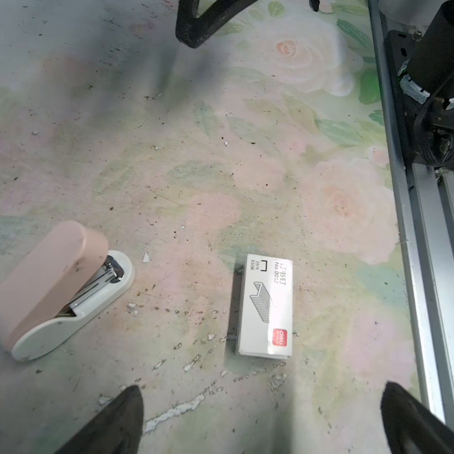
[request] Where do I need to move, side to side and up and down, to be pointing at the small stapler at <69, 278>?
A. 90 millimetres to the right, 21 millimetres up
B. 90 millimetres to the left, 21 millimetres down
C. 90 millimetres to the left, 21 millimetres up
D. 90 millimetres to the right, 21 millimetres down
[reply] C
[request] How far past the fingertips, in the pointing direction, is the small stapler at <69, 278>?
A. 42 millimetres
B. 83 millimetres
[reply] A
